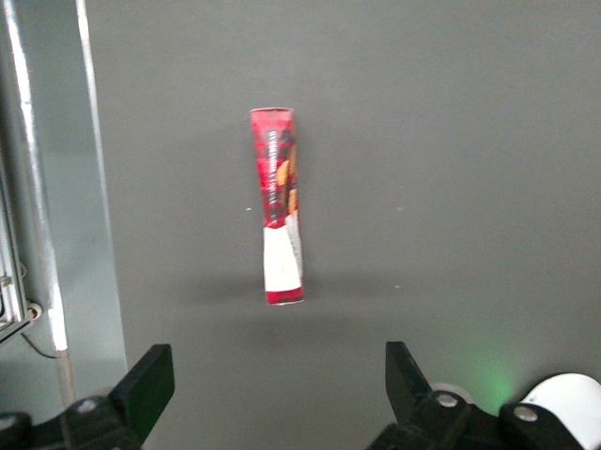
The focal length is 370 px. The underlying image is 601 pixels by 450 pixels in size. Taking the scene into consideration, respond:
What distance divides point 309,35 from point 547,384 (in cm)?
61.8

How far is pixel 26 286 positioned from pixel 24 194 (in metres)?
0.324

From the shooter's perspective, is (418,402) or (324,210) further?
(324,210)

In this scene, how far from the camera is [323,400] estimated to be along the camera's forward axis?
56.3 cm

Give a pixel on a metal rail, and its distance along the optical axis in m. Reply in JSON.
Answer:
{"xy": [38, 187], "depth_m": 1.187}

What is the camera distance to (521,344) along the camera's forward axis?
55.8 cm

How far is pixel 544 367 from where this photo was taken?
570 mm

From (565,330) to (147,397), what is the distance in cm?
63.7

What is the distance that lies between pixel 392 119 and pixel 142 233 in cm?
36.2

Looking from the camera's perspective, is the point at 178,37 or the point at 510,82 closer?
the point at 178,37

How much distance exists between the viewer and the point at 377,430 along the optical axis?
0.581 m

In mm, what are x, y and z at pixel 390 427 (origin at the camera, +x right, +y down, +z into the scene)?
(21, 47, 86)

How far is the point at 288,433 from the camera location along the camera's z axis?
0.573m

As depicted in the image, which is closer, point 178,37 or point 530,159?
point 178,37

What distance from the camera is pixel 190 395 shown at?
0.548m

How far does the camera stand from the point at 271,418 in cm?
56.5

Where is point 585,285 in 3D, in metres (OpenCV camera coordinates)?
(0.422, 0.083, 0.541)

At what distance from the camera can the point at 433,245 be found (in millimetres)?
514

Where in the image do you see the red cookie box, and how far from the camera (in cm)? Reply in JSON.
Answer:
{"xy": [279, 207], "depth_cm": 38.2}
